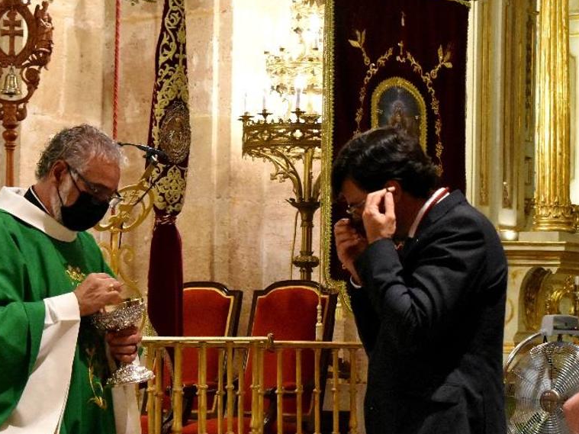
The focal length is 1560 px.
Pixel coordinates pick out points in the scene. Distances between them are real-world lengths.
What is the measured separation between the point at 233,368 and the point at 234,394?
155 centimetres

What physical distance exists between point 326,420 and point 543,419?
2486mm

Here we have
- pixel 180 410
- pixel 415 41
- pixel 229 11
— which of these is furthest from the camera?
pixel 229 11

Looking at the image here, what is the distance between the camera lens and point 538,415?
23.4 ft

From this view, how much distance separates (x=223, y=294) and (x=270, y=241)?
2.71ft

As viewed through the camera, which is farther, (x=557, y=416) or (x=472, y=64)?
(x=472, y=64)

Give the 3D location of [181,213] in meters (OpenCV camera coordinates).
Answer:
(-0.70, -0.02, 10.14)

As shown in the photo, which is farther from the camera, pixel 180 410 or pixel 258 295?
pixel 258 295

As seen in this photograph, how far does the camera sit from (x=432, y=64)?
8.69 m

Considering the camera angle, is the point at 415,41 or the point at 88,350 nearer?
the point at 88,350

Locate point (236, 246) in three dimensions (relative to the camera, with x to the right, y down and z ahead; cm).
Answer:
(-34, 19, 998)

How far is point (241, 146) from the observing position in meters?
10.0

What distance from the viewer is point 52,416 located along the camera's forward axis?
473 cm

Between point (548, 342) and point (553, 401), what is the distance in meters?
0.28

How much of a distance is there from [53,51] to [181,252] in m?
2.32

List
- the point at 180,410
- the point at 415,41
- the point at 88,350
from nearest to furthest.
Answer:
the point at 88,350 → the point at 180,410 → the point at 415,41

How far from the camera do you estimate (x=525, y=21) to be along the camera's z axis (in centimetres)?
1004

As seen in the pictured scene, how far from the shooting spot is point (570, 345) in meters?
7.06

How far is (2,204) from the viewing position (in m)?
5.01

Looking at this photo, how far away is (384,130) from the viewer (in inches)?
154

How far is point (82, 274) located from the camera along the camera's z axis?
515 centimetres

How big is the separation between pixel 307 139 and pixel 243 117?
47 centimetres

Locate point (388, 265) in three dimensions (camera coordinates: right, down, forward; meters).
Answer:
(0.23, 0.12, 3.69)
